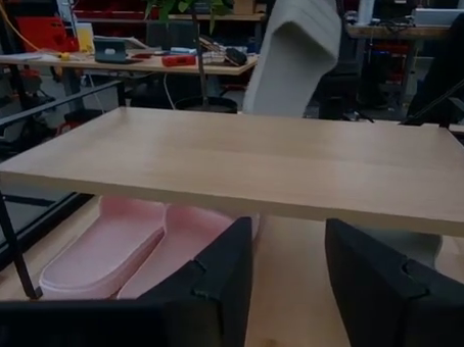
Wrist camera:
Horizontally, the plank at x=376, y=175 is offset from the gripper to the right.
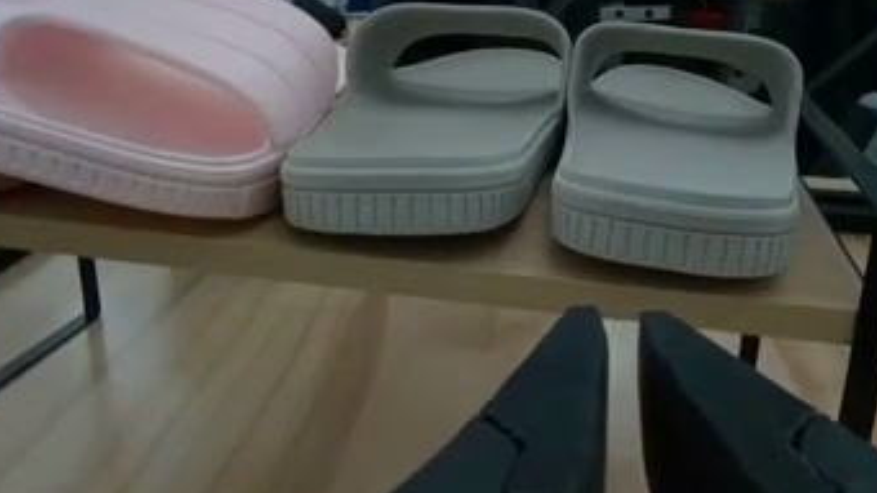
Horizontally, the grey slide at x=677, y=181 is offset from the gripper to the right.
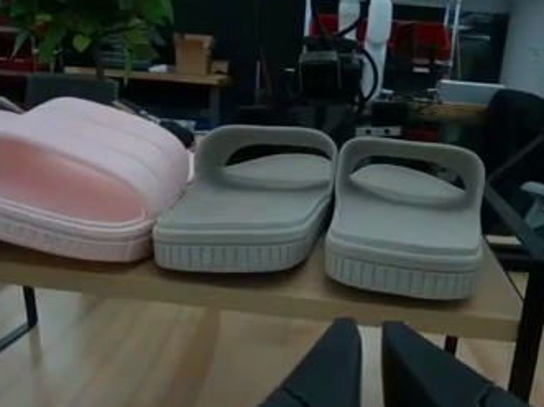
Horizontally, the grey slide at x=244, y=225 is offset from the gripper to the left.
